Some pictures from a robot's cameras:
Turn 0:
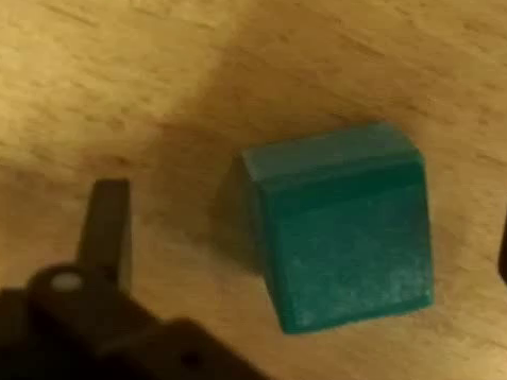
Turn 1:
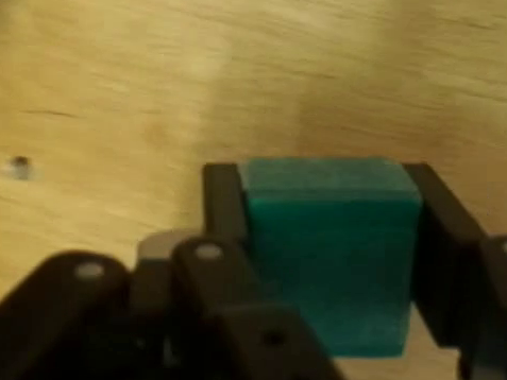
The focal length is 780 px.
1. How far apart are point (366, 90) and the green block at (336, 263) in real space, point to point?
The segment joining point (366, 90) and the green block at (336, 263) has a length of 12.0 centimetres.
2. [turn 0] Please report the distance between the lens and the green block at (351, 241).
The camera is separated from the green block at (351, 241) by 15.8 centimetres.
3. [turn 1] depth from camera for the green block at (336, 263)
The distance from the camera to the green block at (336, 263) is 15.1 centimetres.
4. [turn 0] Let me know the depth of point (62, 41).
Point (62, 41) sits 15.6 centimetres from the camera.
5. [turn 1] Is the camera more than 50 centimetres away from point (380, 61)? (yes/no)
no
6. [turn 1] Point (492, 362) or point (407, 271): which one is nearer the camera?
Measured from the camera, the closer of point (492, 362) and point (407, 271) is point (492, 362).
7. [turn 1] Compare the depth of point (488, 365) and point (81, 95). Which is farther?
Ranking point (488, 365) and point (81, 95) by depth, the farther comes out as point (81, 95).
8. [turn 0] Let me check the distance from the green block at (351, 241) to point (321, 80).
As the crow flies, the green block at (351, 241) to point (321, 80) is 3.5 centimetres.
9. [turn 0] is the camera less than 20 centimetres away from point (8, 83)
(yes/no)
yes
